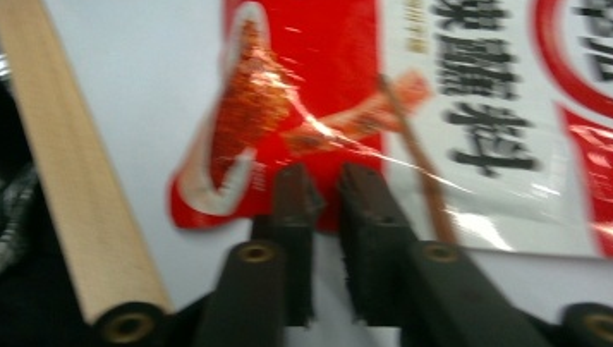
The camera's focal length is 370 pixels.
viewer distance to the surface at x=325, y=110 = 115 mm
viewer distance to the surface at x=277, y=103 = 114 mm
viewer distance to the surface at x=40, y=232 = 211 mm
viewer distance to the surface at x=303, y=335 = 106 mm
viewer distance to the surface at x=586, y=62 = 128 mm
